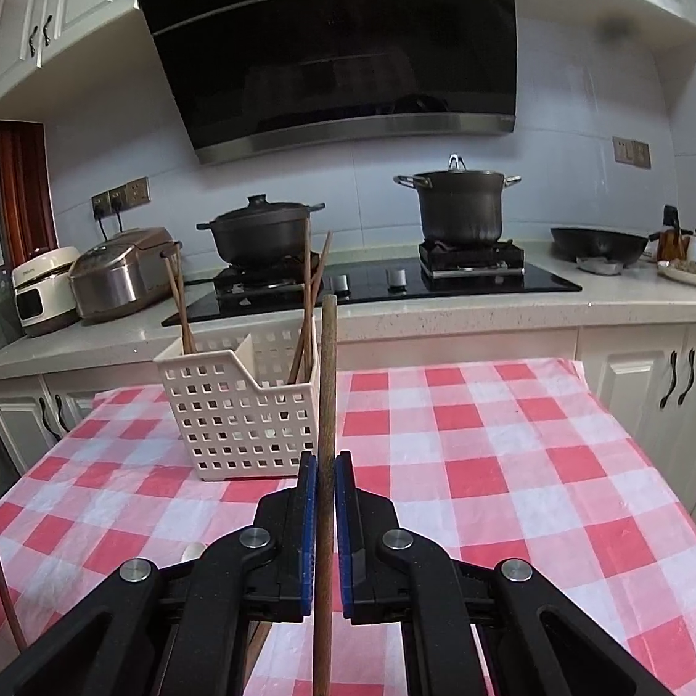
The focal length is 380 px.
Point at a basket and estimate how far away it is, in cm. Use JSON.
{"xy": [245, 425], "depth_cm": 35.8}
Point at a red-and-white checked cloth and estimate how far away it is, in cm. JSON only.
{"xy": [498, 460], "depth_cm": 35.6}
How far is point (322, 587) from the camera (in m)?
0.107
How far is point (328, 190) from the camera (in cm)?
103.9
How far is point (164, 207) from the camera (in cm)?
110.5
